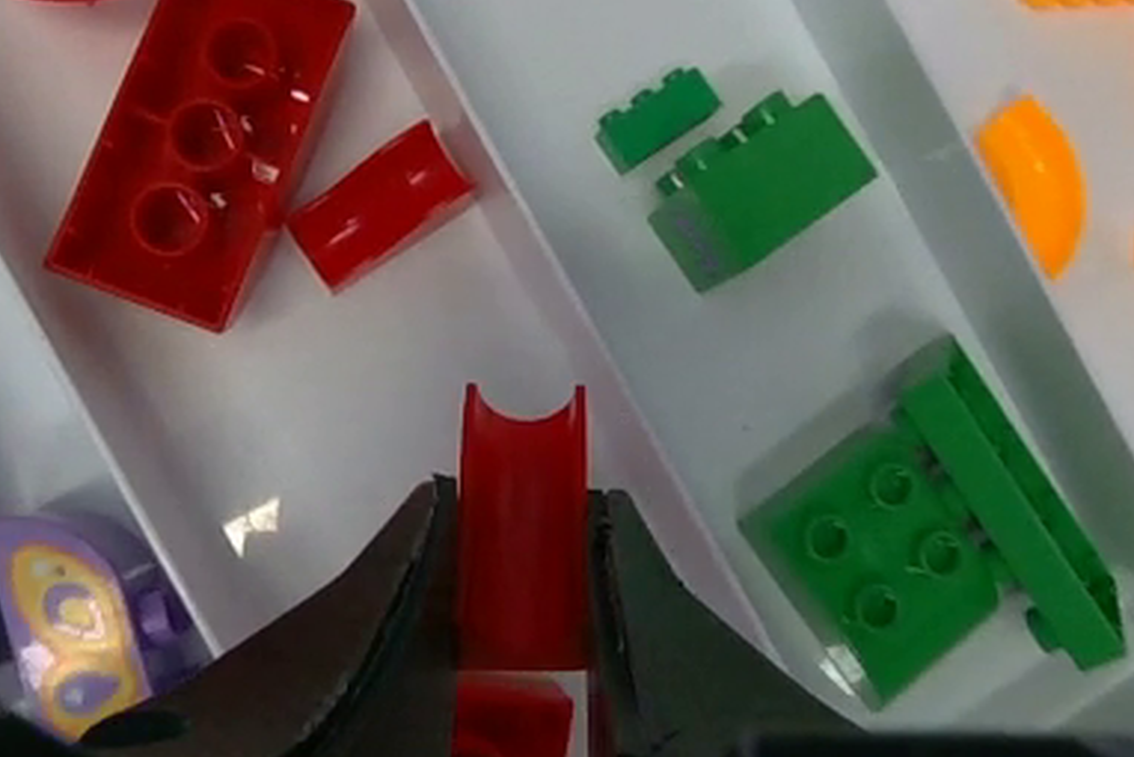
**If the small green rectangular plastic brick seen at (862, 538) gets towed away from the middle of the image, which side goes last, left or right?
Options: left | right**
left

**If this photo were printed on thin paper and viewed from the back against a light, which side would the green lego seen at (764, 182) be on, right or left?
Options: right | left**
left

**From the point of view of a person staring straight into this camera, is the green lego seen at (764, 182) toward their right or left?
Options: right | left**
left

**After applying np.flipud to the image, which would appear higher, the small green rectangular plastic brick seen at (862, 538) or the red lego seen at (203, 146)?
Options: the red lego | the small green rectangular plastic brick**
the small green rectangular plastic brick

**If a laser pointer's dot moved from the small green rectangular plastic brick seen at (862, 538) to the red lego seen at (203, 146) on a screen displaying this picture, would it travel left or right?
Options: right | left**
left

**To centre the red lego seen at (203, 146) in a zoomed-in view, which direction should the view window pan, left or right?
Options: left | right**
left

